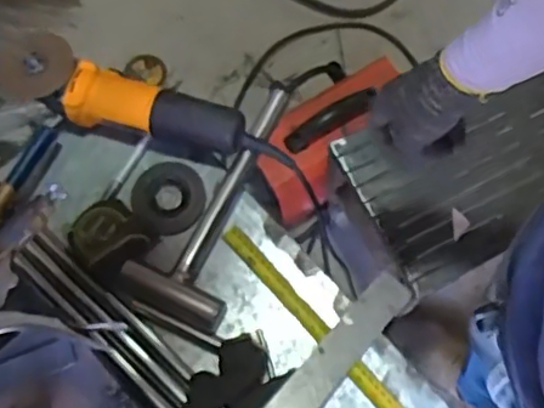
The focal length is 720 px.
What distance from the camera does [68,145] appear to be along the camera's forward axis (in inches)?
35.15

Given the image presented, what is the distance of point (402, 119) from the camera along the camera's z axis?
0.672 meters

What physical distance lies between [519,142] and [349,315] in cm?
40.8

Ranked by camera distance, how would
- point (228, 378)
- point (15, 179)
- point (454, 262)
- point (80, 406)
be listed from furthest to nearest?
point (454, 262)
point (15, 179)
point (228, 378)
point (80, 406)

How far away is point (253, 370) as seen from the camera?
0.779 m

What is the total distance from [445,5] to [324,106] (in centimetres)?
44.6

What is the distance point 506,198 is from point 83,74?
588mm

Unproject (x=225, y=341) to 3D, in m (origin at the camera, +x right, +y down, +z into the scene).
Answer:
(-0.051, 0.151, 0.795)

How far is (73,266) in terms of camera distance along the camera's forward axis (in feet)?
2.711

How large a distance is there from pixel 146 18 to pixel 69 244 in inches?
35.01

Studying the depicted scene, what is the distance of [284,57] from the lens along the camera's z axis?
1502 millimetres

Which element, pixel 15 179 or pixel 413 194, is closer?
pixel 15 179

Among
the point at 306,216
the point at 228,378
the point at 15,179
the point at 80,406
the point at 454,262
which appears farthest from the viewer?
the point at 306,216

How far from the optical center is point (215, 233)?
0.842 m

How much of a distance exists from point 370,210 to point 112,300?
0.381 meters

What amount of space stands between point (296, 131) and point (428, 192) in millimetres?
292

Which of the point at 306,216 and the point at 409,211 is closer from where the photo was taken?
the point at 409,211

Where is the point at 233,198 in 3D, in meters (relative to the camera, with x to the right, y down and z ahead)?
(-0.045, -0.006, 0.858)

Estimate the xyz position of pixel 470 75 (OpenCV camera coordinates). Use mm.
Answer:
(163, -105, 586)

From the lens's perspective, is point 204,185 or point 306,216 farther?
point 306,216

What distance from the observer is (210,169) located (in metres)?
0.871

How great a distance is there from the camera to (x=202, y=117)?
820 millimetres

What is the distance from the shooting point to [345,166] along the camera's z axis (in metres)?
1.044
